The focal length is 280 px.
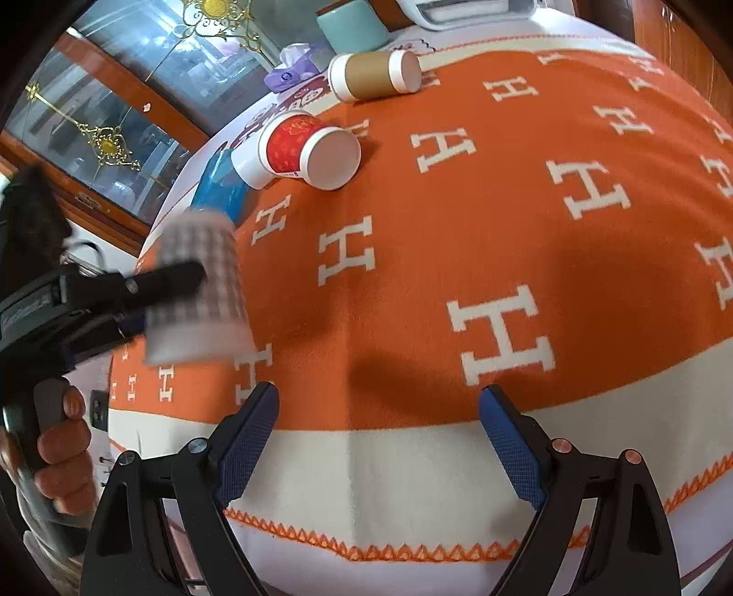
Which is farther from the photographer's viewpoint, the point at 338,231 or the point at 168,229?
the point at 338,231

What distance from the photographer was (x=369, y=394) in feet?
0.50

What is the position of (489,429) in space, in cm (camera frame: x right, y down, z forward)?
(4.6, 4.8, 10.3)

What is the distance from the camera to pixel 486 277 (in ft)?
0.48

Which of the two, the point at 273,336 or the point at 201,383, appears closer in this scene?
the point at 273,336

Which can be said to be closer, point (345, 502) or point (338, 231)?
point (345, 502)

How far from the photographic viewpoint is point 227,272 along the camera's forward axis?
13.9cm

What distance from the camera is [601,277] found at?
0.12m

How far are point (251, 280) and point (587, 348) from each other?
25.7cm

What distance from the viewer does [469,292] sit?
148mm

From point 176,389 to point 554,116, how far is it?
45.8cm

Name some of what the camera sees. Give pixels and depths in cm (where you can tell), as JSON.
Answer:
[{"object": "brown cup", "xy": [371, 76], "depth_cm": 21.8}, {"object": "orange H-patterned cloth", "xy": [504, 220], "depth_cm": 15.1}, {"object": "teal container", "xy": [350, 23]}, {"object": "red cup", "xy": [302, 151], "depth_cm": 18.3}]

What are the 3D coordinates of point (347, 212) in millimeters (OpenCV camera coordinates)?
(-24, -81, 209)

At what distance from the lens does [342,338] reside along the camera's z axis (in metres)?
0.17

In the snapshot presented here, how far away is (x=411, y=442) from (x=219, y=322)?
0.12 metres

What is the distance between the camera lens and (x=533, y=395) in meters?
0.12

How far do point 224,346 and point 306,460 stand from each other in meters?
0.09

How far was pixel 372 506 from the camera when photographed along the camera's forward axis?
13.0cm
